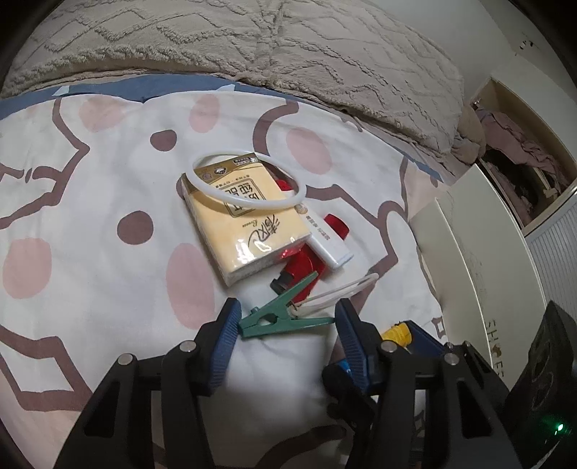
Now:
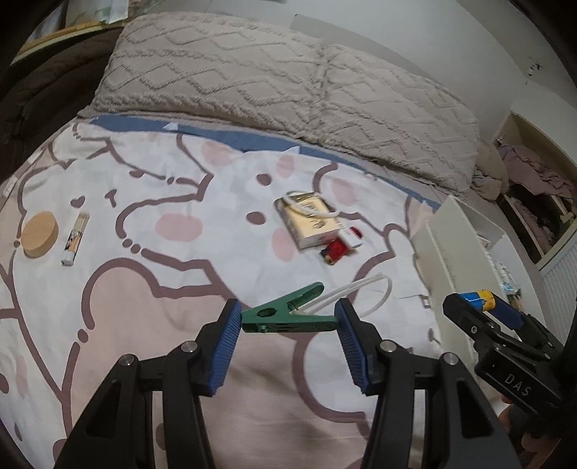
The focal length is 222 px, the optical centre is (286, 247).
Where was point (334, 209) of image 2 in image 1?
[294, 185]
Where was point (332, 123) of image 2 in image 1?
[287, 62]
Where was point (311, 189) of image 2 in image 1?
[249, 148]
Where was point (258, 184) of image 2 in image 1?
[154, 149]
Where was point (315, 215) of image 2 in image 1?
[252, 209]
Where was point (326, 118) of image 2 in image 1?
[279, 57]
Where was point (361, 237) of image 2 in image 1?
[346, 236]
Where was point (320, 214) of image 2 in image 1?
[263, 204]
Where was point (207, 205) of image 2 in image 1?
[64, 210]
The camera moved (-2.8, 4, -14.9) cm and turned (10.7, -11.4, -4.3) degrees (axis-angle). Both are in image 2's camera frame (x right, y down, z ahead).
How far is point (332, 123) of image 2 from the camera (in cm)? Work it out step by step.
Match in image 1: (287, 62)
Lens distortion: too large to triangulate
Depth by eye ≈ 53.5 cm
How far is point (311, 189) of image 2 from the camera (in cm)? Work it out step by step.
Match in image 1: (249, 148)
Lens distortion: too large to triangulate
Depth by eye ≈ 33.7 cm
